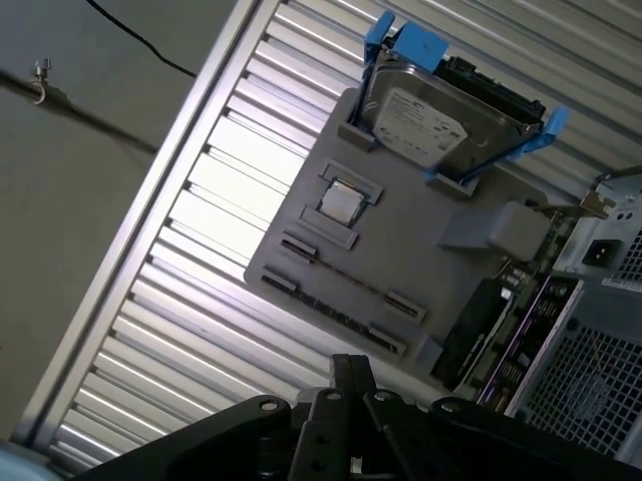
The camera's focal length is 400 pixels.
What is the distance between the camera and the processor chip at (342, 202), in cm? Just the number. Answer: 35.7
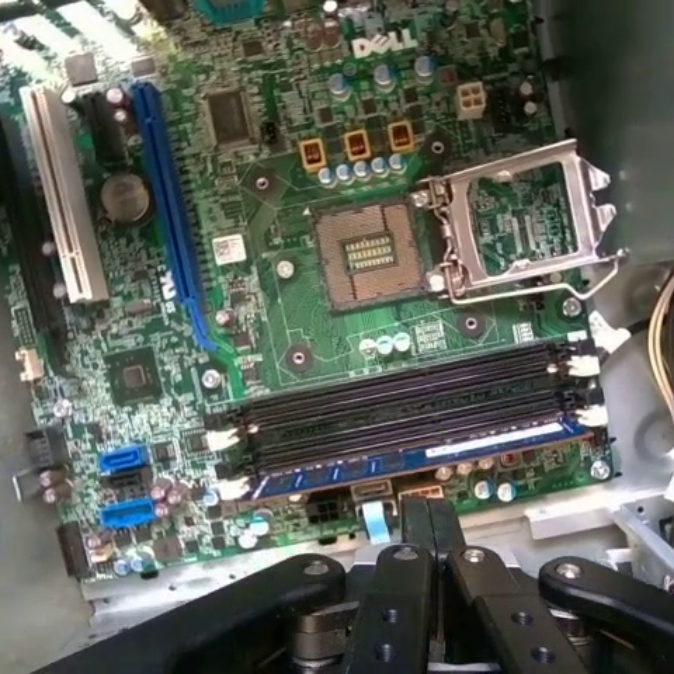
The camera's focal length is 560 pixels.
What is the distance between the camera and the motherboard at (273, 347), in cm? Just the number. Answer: 24.0
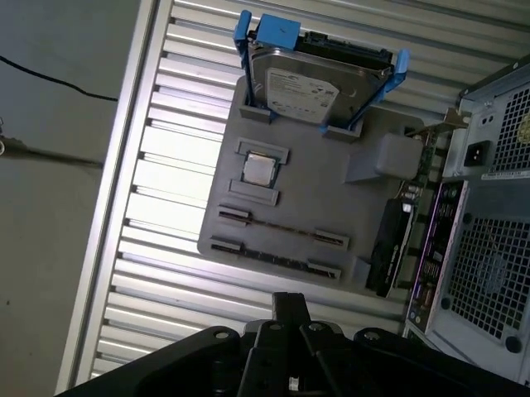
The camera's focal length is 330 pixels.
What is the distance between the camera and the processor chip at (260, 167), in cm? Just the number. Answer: 35.7
